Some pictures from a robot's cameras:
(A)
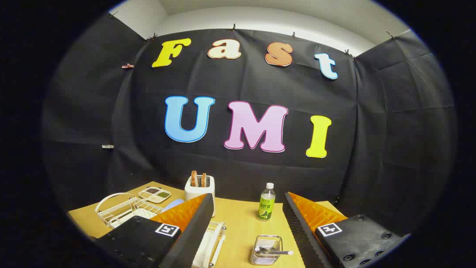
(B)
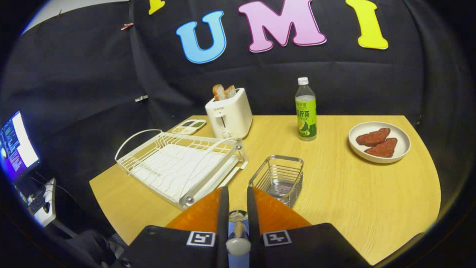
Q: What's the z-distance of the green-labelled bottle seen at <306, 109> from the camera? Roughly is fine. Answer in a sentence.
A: The camera is 42 centimetres from the green-labelled bottle seen at <306, 109>.
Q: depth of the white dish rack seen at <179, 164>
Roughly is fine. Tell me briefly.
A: Somewhere near 50 centimetres.
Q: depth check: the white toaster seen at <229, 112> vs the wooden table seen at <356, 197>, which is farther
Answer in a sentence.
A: It's the white toaster.
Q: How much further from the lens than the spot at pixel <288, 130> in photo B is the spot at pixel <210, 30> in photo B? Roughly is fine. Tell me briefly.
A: Just about 9 centimetres.
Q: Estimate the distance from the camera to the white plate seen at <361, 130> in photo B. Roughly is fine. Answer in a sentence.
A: It's roughly 40 centimetres from the lens.
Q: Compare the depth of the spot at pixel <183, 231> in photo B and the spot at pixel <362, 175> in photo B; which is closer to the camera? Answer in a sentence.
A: The spot at pixel <183, 231> in photo B sits closer.
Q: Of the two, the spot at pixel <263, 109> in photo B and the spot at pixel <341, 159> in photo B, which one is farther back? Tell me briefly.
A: the spot at pixel <263, 109> in photo B
